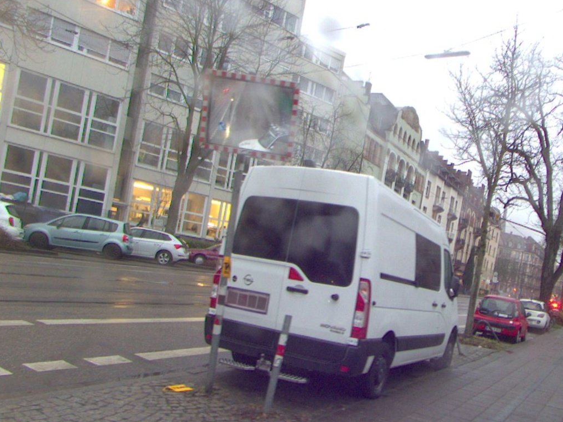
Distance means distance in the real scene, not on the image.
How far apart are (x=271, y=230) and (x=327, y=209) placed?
0.65 metres

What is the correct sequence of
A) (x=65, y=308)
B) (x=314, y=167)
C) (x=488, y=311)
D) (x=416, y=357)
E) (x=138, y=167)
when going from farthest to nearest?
(x=138, y=167), (x=488, y=311), (x=65, y=308), (x=416, y=357), (x=314, y=167)

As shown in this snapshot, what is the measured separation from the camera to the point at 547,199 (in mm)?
29856

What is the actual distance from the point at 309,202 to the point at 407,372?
4.00 m

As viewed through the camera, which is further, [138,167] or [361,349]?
[138,167]

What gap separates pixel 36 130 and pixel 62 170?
7.81 ft

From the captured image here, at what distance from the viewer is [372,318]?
5.73 metres

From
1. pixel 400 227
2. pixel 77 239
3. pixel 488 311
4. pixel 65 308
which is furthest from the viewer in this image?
pixel 77 239

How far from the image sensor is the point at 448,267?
880 centimetres

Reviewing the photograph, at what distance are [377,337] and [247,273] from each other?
5.37 ft

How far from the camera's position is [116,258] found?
22.5 metres

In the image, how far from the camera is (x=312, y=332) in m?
5.76

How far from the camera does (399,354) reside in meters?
6.67

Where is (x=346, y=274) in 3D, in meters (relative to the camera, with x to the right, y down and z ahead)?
(0.69, 0.64, 5.68)

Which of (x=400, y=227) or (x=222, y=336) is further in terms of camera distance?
(x=400, y=227)

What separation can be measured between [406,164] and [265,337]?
205 ft

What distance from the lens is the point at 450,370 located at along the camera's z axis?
9044 mm

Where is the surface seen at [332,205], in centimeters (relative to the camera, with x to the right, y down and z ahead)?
(57, -5, 596)

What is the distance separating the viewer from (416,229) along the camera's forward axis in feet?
23.2

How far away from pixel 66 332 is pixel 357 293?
13.3 feet

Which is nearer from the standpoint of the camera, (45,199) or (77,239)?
(77,239)

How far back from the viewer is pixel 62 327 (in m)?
7.74

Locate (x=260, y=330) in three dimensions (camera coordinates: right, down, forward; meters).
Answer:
(-0.22, 1.28, 6.05)
